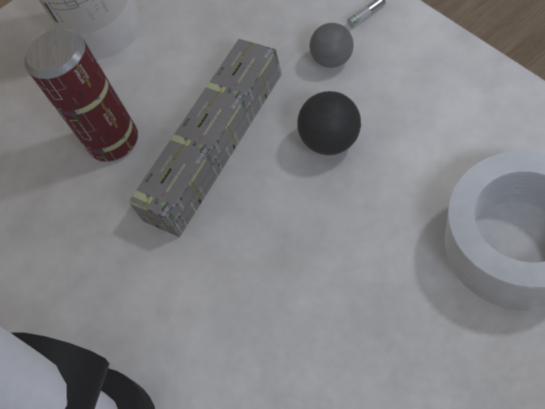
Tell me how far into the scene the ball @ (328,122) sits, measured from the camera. 21.4 inches
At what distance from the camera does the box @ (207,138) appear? 22.6 inches
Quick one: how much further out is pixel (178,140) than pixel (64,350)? 7.3 inches
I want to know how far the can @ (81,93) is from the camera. 21.3 inches
